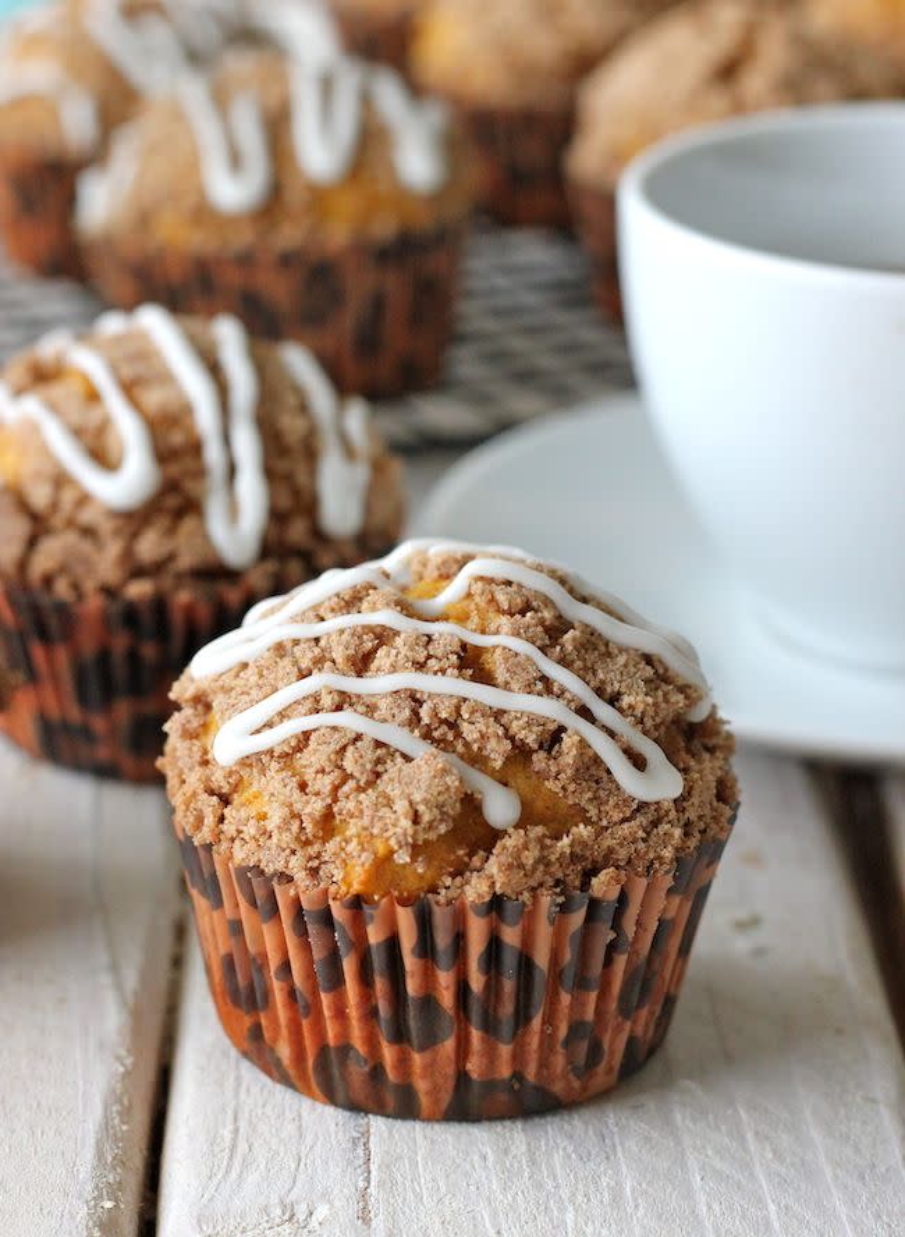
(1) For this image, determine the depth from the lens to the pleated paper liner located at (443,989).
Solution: 0.338 meters
